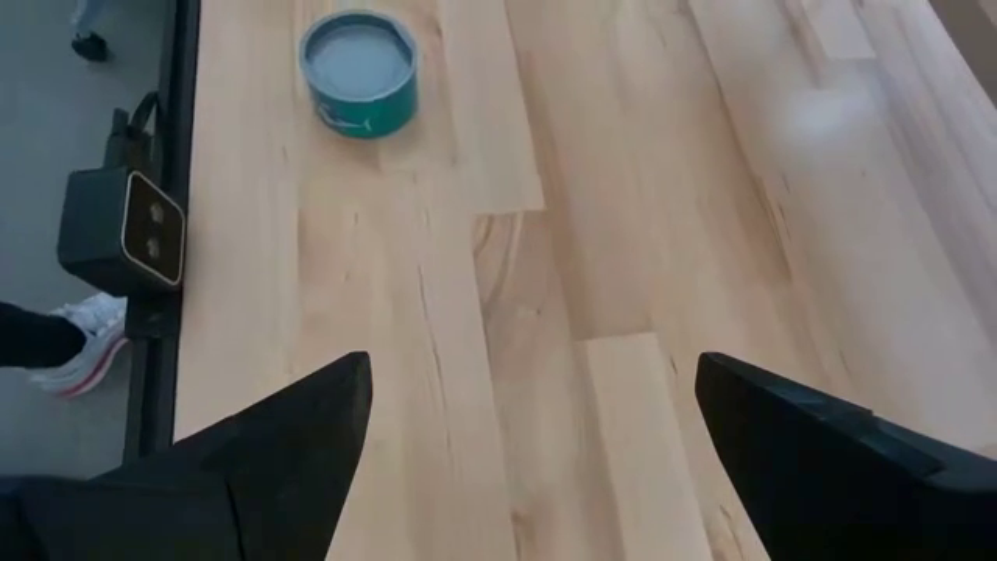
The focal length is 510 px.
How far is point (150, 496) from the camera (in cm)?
4.6
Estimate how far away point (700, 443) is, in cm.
25.5
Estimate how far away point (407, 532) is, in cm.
22.7
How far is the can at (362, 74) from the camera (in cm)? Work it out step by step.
Physical size ~ 6.0 cm
Edge pixels: (304, 74), (416, 74)
Size in the image = 416 - 304 = 112 px
Depth = focal length * physical size / size in the image = 510 * 6.0 / 112 = 27.3 cm
